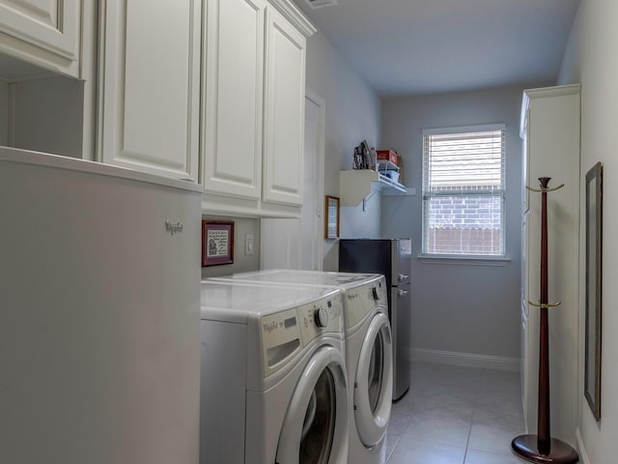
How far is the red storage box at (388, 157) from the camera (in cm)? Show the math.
Edge pixels: (376, 153), (398, 158)
Actual size ≈ 20.7 cm
Size in the image = √((398 - 376)² + (158 - 153)²) = 23 px
Focal length ≈ 480 px
Distance from the camera = focal length · actual size / size in the image = 480 · 20.7 / 23 = 432.0 cm
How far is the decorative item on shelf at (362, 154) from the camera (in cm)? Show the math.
Edge pixels: (363, 140), (363, 169)
Actual size ≈ 23.3 cm
Size in the image = 169 - 140 = 29 px
Distance from the camera = focal length · actual size / size in the image = 480 · 23.3 / 29 = 385.7 cm
